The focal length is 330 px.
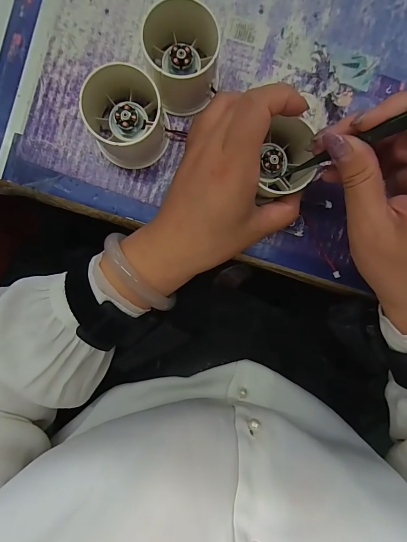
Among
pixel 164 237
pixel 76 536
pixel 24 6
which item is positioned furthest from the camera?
pixel 24 6

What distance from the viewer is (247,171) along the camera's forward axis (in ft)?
0.641

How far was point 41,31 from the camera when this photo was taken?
247 millimetres

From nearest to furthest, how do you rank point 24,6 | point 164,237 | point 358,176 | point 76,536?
point 76,536
point 358,176
point 164,237
point 24,6

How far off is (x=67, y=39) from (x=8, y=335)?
224 mm

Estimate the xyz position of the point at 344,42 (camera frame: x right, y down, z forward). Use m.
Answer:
(0.111, -0.181, 0.259)

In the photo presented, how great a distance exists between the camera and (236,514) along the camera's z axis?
173mm

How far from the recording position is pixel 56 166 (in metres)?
0.253

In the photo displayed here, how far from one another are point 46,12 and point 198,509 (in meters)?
0.350

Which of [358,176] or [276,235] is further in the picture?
[276,235]

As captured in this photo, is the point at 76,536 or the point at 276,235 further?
the point at 276,235

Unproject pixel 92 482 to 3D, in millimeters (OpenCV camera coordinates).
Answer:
(-56, 107, 166)

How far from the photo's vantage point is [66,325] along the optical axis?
0.229 m

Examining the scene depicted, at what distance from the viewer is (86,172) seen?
0.837ft

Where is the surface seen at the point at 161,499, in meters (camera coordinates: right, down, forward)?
(-0.022, 0.121, 0.173)

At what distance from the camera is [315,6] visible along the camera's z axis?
257 mm

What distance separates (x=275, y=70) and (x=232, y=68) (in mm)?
34

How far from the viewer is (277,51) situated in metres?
0.257

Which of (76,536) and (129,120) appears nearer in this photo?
(76,536)

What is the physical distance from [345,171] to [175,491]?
0.656ft

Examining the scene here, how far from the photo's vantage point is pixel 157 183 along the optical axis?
25.8cm

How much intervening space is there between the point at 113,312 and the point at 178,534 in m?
0.132

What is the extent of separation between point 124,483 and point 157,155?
21.9 cm
